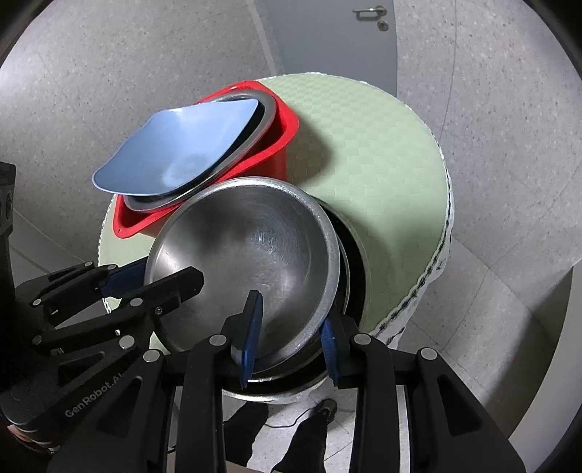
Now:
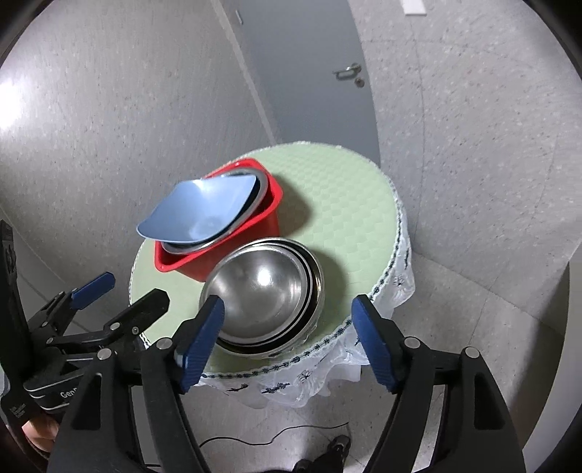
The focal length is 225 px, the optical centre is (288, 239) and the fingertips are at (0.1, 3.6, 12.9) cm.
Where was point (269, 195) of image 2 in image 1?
[277, 125]
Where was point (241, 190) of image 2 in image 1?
[235, 118]
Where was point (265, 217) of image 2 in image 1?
[271, 156]
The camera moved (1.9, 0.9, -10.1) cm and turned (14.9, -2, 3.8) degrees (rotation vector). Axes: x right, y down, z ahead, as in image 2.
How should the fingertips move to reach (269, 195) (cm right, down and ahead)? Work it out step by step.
In image 1: (277, 125)
Lens distortion: small
Corrected for the turn = (277, 125) rotated by (-14.9, 2, -3.8) degrees = (280, 192)
Shift in x = 280 - 269 = 11 px
Pixels from centre = 280 - 288 = -8 px
Depth = (focal length × move right - pixels from centre × move ahead) / shift = (225 × 1.9 - (-8) × (-10.1)) / 11 = (427.5 - 80.8) / 11 = 346.7 / 11 = 31.5 cm
Right of the camera ≈ -2.8 cm
Down from the camera ≈ -6.3 cm
Offset = (right, down, depth) - fingertips = (-2.8, -6.3, 31.5) - (0.1, 3.6, 12.9) = (-2.9, -9.9, 18.6) cm
Between the fingers? no
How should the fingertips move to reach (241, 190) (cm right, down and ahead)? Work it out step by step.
In image 1: (235, 118)
Lens distortion: too large to triangulate
Depth by eye ≈ 35.5 cm
Right of the camera ≈ -7.7 cm
Down from the camera ≈ -8.0 cm
Offset = (right, down, depth) - fingertips = (-7.7, -8.0, 35.5) - (0.1, 3.6, 12.9) = (-7.8, -11.6, 22.6) cm
Between the fingers? no
